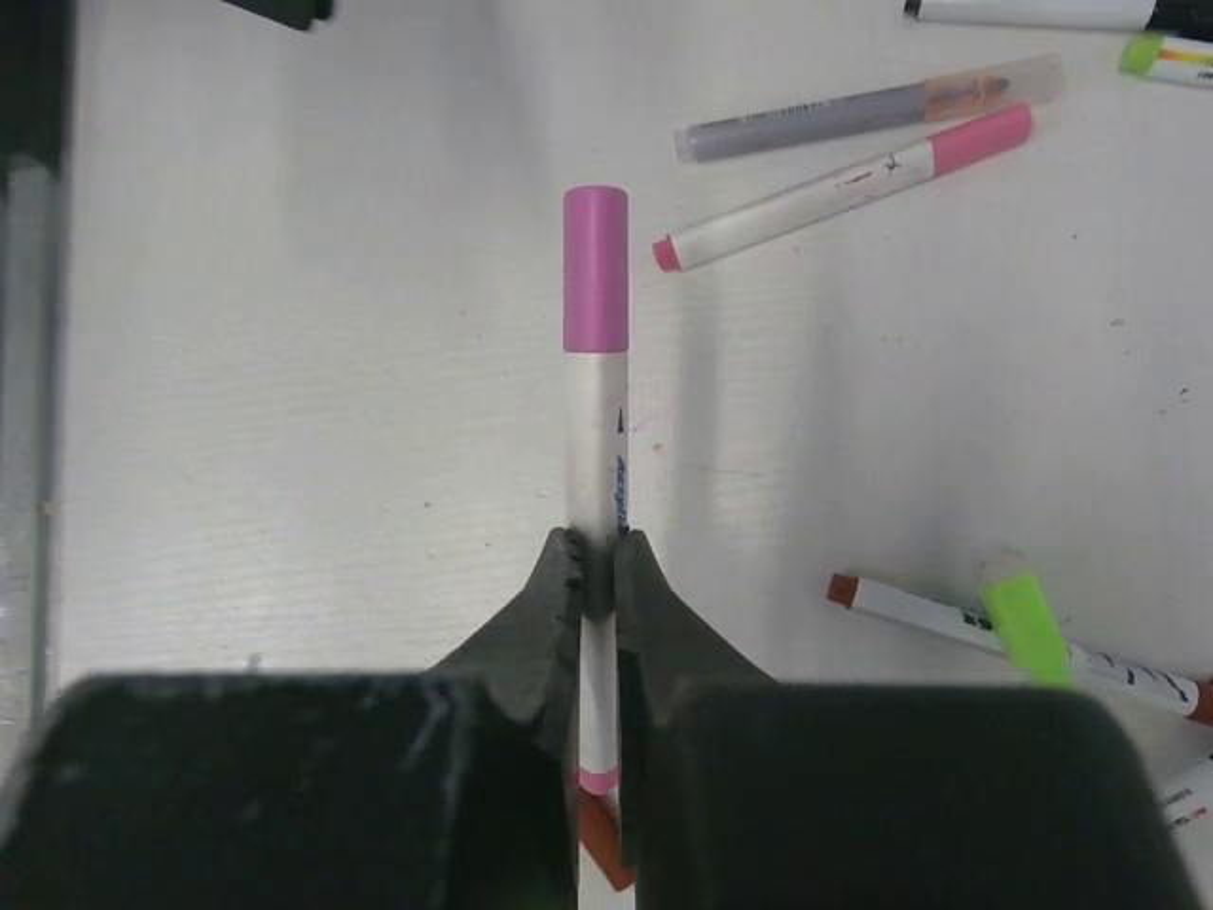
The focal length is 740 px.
Would a 1 in slot accommodate the magenta cap located at column 596, row 209 widthwise? Write 1 for yes and 0 for no. 1
Camera distance of the pink cap located at column 992, row 133? No need to be exact. 9 in
How far does the magenta cap located at column 596, row 209 extend at its longest? No need to be exact. 1 in
